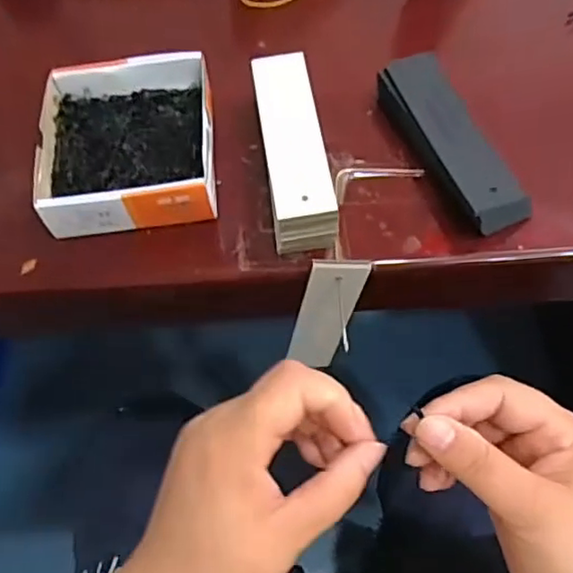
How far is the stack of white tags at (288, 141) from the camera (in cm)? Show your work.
Endpoints: (282, 54), (311, 251)
Real size ≈ 11.7 cm
Size in pixels = sqrt((311 - 282)^2 + (251 - 54)^2) = 199 px
Focal length ≈ 610 px
Distance from the camera = focal length * real size / size in pixels = 610 * 11.7 / 199 = 35.9 cm
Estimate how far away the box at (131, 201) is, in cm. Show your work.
Endpoints: (127, 57), (126, 231)
Real size ≈ 10.6 cm
Size in pixels = sqrt((127 - 126)^2 + (231 - 57)^2) = 174 px
Distance from the camera = focal length * real size / size in pixels = 610 * 10.6 / 174 = 37.2 cm
